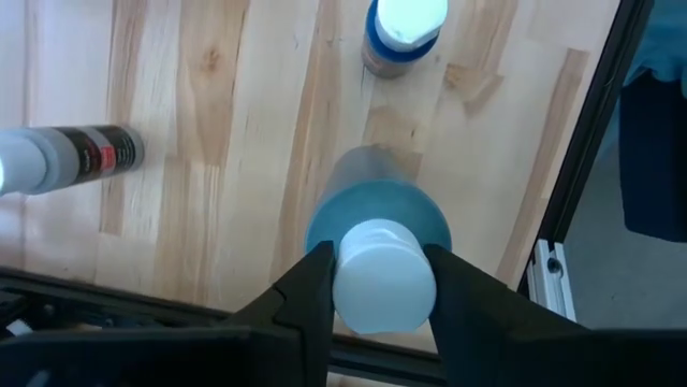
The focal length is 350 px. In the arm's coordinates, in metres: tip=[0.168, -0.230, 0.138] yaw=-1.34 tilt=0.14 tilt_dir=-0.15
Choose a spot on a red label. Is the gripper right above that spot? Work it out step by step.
Red label: pixel (107, 158)
Going straight down, the gripper lands at: (378, 257)
Offset right in the picture ≈ -0.148 m
Offset up in the picture ≈ 0.021 m
Picture right, in the arm's axes = (cos(yaw), sin(yaw)) = (cos(-1.34), sin(-1.34)) = (0.229, -0.973)
Picture up, in the arm's axes = (-sin(yaw), cos(yaw)) = (0.973, 0.229)
Move = offset right · picture right + offset up · picture up = -0.148 · (0.229, -0.973) + 0.021 · (0.973, 0.229) = (-0.013, 0.149) m
Goal = tip + move = (0.168, -0.230) + (-0.013, 0.149) = (0.155, -0.081) m
Distance to move = √((-0.013)² + 0.149²) = 0.150 m
Lined up (within 0.02 m)? 0.150 ≥ 0.02, so no
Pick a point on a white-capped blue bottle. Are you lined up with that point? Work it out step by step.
White-capped blue bottle: pixel (378, 230)
Going straight down, the gripper lands at: (378, 257)
Offset right in the picture ≈ -0.002 m
Offset up in the picture ≈ 0.012 m
Picture right, in the arm's axes = (cos(yaw), sin(yaw)) = (cos(-1.34), sin(-1.34)) = (0.229, -0.973)
Picture up, in the arm's axes = (-sin(yaw), cos(yaw)) = (0.973, 0.229)
Move = offset right · picture right + offset up · picture up = -0.002 · (0.229, -0.973) + 0.012 · (0.973, 0.229) = (0.011, 0.005) m
Goal = tip + move = (0.168, -0.230) + (0.011, 0.005) = (0.179, -0.225) m
Distance to move = √(0.011² + 0.005²) = 0.012 m
Lined up (within 0.02 m)? 0.012 < 0.02, so yes
